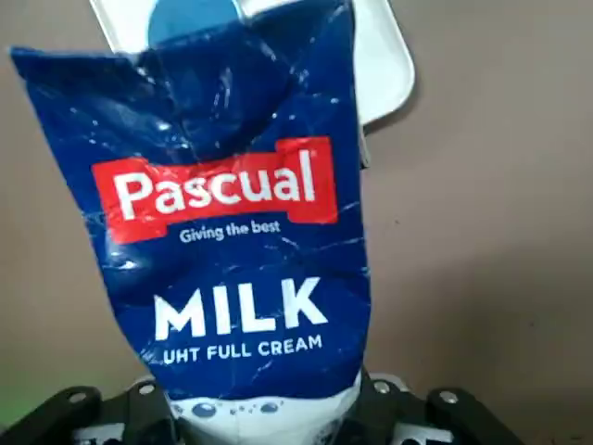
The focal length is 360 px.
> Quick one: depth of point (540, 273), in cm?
32.6 centimeters or so.
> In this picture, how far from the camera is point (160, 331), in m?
0.090 meters, roughly.
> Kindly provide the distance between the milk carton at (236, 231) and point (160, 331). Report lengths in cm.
Just about 3.3 centimeters.
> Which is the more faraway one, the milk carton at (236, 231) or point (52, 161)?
Point (52, 161), I'd say.
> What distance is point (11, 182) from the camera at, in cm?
It's 44.1 centimeters away.
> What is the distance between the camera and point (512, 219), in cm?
Maybe 32.4 centimeters.
